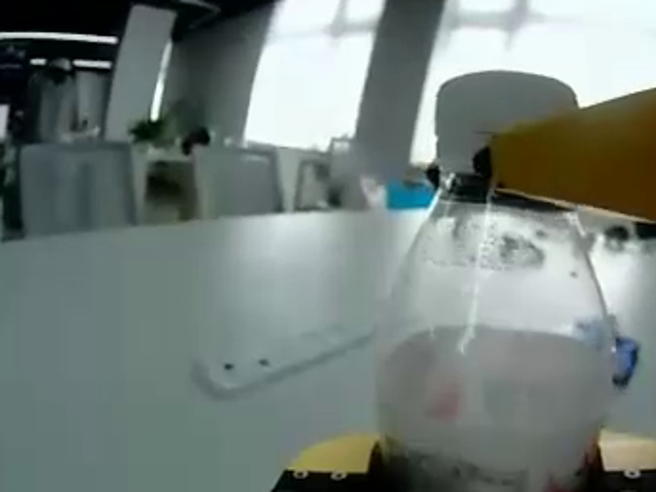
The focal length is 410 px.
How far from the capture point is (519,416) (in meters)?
0.065

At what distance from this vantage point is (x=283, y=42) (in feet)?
13.064

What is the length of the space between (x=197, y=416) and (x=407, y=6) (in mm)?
3376

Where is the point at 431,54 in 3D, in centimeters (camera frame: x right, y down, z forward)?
(68.2, -144.1, 273.1)

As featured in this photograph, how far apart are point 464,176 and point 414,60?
3.152 meters

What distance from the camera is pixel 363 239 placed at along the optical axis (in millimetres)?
884

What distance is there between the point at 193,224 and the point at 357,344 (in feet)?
1.903

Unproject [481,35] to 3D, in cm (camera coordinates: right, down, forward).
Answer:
(96.5, -151.1, 244.1)

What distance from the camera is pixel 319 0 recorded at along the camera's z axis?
11.836 feet

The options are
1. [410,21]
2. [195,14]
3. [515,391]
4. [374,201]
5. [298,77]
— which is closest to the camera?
[515,391]

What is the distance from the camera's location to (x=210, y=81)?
15.926ft

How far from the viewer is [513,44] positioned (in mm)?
2275

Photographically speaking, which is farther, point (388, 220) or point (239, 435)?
point (388, 220)

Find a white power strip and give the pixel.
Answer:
(287, 357)

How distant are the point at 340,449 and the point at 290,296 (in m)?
0.427

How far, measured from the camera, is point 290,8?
3911 millimetres

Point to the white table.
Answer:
(54, 403)

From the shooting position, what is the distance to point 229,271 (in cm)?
59.9

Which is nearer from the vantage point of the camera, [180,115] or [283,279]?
[283,279]
